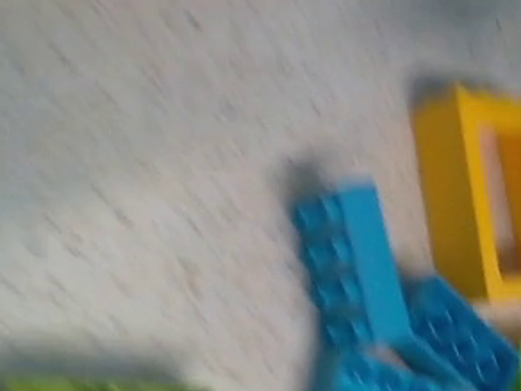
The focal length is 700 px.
- the blue lego at column 357, row 291 longest dimension (centimetres): 6
- distance between the blue brick at column 452, row 347 and the blue lego at column 357, row 291 (centimetres): 6
- the blue lego at column 357, row 291 aperture needed (centimetres): 3
- measured depth of the blue brick at column 452, row 347 (centimetres): 30
